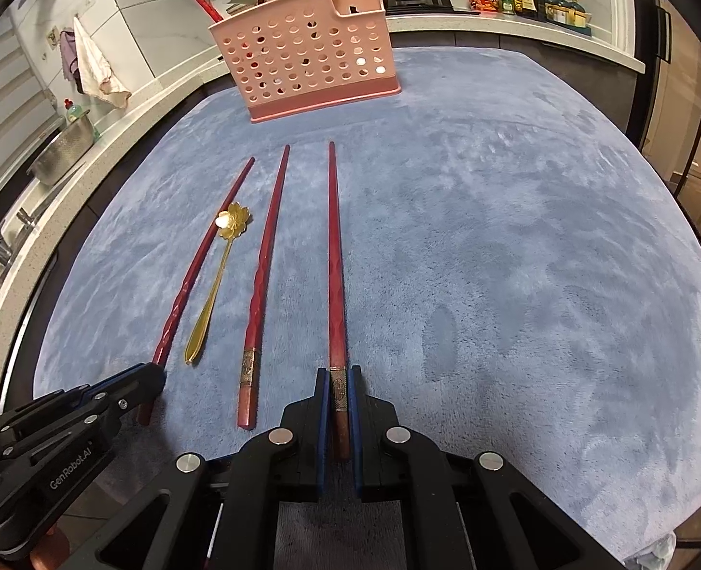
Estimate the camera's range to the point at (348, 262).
About 16.5 centimetres.

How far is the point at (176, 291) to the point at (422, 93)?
About 31.2 centimetres.

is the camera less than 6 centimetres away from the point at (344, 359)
No.

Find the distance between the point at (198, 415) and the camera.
About 13.2 centimetres.

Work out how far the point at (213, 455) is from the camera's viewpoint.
About 11.9 centimetres.

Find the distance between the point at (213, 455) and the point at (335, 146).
About 24.3 centimetres.

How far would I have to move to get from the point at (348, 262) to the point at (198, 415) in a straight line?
About 11.8 centimetres.

